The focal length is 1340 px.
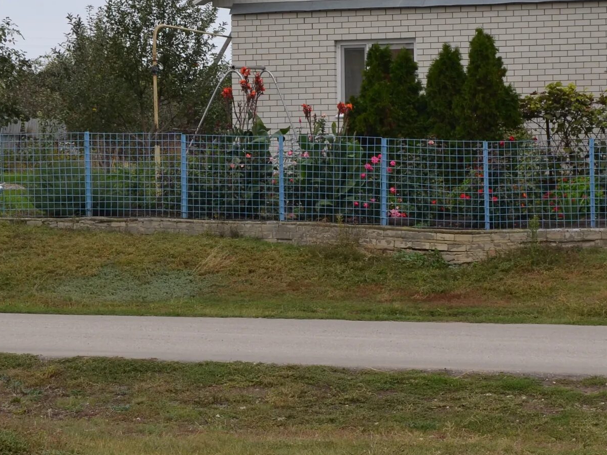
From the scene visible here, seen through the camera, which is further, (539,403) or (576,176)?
(576,176)

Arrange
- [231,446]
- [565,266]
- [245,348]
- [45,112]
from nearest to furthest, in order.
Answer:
[231,446], [245,348], [565,266], [45,112]

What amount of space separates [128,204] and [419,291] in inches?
217

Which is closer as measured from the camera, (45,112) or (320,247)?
(320,247)

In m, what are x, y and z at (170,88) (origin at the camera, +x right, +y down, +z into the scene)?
(-3.31, -3.48, 34.04)

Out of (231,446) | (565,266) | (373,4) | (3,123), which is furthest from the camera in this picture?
(3,123)

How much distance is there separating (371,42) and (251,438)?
14138 millimetres

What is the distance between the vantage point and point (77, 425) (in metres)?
9.27

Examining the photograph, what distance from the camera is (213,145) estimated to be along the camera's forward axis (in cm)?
1894

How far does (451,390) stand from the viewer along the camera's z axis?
980 cm

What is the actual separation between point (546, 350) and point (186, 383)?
307cm

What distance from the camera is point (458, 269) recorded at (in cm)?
1653

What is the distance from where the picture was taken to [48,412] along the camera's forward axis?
9812 mm

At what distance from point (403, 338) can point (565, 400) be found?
9.84 ft

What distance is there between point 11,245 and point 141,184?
2.02 m

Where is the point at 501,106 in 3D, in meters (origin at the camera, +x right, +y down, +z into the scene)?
(2.65, -1.62, 17.85)

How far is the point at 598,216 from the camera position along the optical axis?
16646mm

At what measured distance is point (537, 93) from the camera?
66.8ft

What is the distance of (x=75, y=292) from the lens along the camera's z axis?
53.6 feet

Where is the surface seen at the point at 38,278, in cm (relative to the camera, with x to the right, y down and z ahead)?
(-320, 61, 1703)

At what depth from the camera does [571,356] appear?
1097 cm

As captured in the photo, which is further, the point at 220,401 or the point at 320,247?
the point at 320,247

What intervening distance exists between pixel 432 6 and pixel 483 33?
12.5ft
